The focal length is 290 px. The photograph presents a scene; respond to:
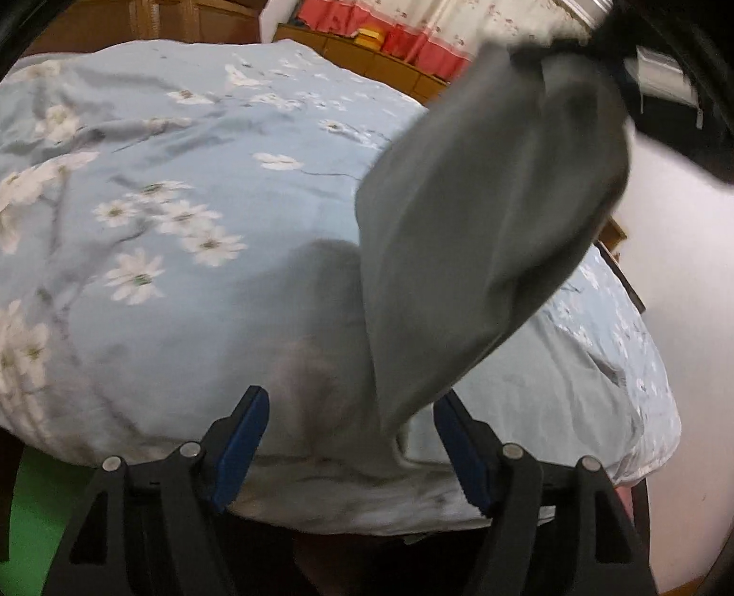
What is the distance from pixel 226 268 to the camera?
0.543ft

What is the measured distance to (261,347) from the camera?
0.144 meters

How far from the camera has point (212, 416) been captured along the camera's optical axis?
0.381 ft

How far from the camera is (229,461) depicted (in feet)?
0.216

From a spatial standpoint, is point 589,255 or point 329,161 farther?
point 589,255

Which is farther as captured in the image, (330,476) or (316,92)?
(316,92)

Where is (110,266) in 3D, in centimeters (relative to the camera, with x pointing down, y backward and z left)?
(-2.2, -12.4, 15.2)

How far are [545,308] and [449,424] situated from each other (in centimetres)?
35.8

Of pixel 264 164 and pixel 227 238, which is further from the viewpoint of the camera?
pixel 264 164

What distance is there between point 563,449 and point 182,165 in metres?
0.441

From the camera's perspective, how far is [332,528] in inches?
5.41

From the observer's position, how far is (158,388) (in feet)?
0.361

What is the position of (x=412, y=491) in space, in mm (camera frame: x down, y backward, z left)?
(119, -152, -31)

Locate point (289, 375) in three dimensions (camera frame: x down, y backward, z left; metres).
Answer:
(0.039, -0.142, 0.040)

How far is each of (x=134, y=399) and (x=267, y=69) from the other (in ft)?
2.799

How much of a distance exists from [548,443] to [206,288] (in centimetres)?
28.5

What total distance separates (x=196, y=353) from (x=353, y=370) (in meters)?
0.085

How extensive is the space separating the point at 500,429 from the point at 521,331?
12.6 centimetres

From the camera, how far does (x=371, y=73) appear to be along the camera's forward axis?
1.749 metres

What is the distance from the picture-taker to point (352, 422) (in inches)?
5.64

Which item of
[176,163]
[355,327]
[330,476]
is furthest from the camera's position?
[176,163]

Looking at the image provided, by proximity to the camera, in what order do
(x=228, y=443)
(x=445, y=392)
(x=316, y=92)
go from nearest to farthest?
(x=228, y=443)
(x=445, y=392)
(x=316, y=92)

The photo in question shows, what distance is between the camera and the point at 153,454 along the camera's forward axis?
9.9 cm
